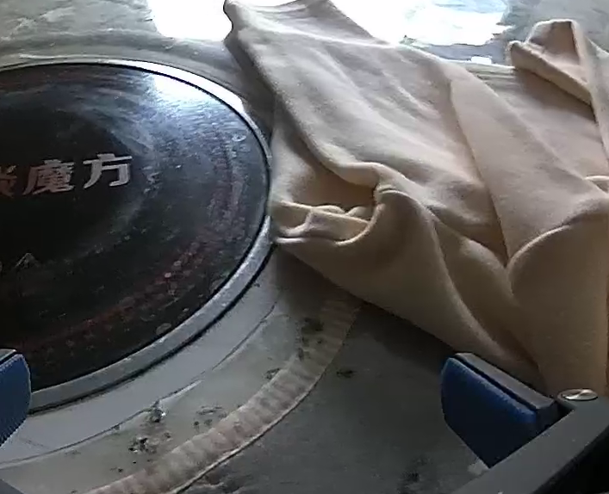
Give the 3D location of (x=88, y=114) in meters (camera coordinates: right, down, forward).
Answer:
(-0.105, -0.064, 0.298)

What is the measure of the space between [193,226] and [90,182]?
5.5 cm

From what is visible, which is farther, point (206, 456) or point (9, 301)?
point (9, 301)

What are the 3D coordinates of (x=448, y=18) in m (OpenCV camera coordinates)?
(0.100, -0.153, 0.412)

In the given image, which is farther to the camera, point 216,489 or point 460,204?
point 460,204

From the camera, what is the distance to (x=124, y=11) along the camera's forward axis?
39.7cm

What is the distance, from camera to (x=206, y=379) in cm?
18.7

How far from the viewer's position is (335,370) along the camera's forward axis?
0.190 m

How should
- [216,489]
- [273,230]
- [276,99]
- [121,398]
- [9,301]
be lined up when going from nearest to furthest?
[216,489] → [121,398] → [9,301] → [273,230] → [276,99]

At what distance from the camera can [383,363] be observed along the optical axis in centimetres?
19.2

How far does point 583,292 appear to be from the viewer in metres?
0.168

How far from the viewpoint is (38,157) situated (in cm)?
26.9

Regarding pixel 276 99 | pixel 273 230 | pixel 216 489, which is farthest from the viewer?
pixel 276 99

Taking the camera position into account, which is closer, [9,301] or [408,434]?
[408,434]

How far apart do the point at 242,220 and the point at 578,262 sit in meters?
0.127

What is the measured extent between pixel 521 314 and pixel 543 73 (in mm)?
197

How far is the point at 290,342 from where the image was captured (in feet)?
0.650

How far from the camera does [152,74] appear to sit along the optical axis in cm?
33.1

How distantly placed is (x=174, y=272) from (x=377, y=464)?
9.9cm

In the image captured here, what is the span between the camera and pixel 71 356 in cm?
19.1

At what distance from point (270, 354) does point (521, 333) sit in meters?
0.076

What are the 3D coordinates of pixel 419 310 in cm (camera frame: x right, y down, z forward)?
(3.5, 2.0, 19.6)

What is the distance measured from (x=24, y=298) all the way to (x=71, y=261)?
0.023m
